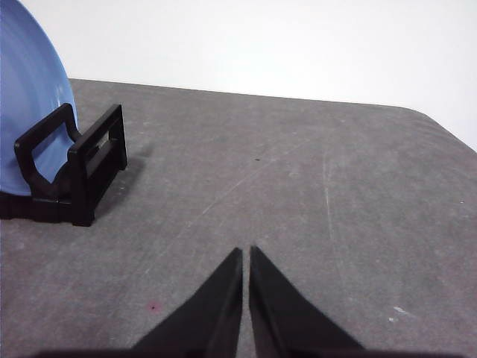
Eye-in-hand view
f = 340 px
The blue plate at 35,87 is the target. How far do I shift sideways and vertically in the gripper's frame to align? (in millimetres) The gripper should go 228 millimetres to the left and 31 millimetres up.
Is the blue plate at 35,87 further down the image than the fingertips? No.
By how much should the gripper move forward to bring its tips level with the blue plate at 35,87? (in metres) Looks like 0.276 metres.
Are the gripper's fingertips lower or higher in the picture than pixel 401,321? In the picture, the gripper's fingertips appear higher than pixel 401,321.
